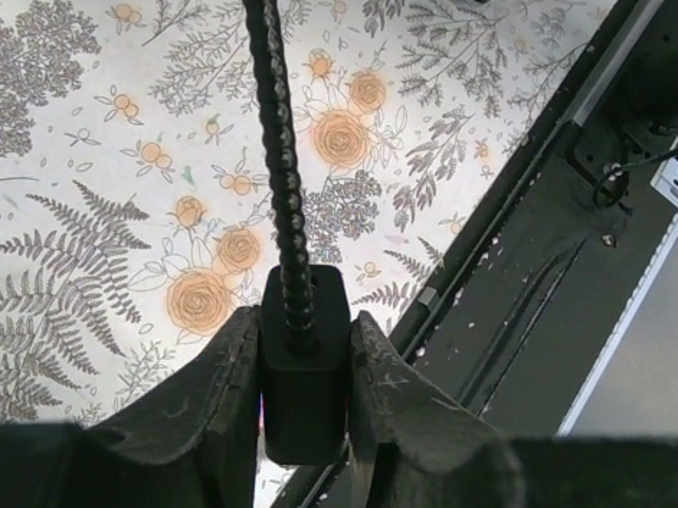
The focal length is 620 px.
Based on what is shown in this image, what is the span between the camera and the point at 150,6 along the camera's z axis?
396 mm

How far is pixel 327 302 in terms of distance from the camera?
13.1 centimetres

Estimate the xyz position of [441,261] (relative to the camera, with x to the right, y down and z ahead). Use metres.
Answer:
(0.072, 0.005, 0.443)

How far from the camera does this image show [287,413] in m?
0.122

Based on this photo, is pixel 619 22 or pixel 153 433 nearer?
pixel 153 433

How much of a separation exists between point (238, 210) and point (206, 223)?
2.2cm

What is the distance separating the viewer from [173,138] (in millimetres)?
391

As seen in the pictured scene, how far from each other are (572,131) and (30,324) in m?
0.409

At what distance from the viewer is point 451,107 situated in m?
0.460

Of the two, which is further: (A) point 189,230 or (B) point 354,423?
(A) point 189,230

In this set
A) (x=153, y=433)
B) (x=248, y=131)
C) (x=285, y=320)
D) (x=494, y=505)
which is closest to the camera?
(x=494, y=505)

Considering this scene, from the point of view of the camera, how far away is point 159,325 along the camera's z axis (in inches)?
14.74

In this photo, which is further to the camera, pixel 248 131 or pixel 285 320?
pixel 248 131

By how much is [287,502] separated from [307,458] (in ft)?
0.921

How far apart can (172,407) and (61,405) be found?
0.307 metres

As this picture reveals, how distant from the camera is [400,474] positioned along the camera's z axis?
62 mm

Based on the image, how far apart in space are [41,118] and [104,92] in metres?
0.041

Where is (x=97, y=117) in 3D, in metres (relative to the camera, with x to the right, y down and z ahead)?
(-0.151, -0.085, 0.377)

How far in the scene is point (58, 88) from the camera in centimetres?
37.1

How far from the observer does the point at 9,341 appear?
34.6 cm

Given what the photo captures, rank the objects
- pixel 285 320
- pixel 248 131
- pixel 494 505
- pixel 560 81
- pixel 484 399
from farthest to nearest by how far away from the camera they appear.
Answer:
pixel 560 81, pixel 484 399, pixel 248 131, pixel 285 320, pixel 494 505

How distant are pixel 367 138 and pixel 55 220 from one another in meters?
0.212

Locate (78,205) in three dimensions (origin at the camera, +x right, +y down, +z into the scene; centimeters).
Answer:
(-15.8, -3.0, 36.7)
